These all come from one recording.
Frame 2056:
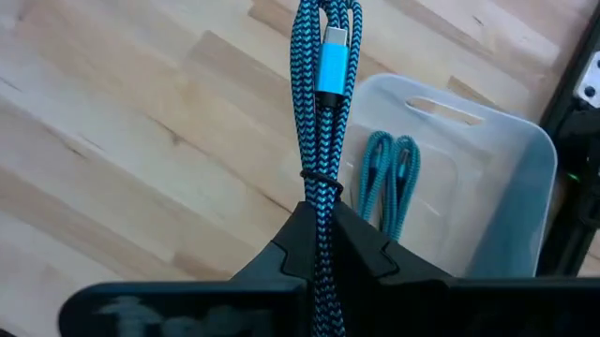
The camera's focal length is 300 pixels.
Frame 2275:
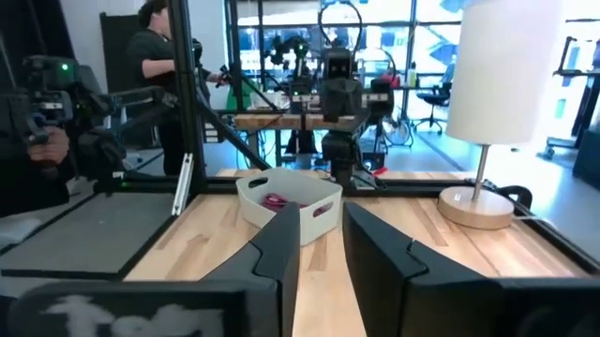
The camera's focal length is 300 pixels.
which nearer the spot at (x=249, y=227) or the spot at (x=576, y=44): The spot at (x=249, y=227)
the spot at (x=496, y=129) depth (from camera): 536 millimeters
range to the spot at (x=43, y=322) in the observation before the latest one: 228 millimeters
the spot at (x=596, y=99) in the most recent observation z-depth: 3155 millimeters
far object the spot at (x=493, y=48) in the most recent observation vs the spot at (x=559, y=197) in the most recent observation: The spot at (x=559, y=197) in the most recent observation
